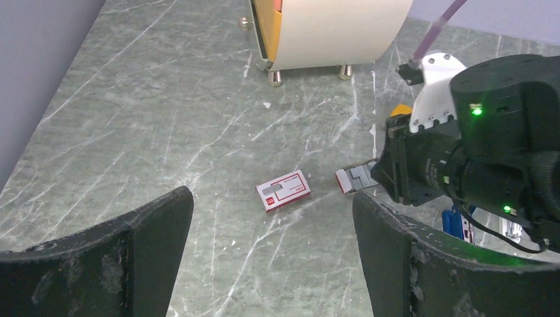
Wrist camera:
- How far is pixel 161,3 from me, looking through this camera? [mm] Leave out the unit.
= 557
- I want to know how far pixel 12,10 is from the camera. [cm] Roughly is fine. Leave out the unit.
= 39
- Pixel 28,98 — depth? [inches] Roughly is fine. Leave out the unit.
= 17
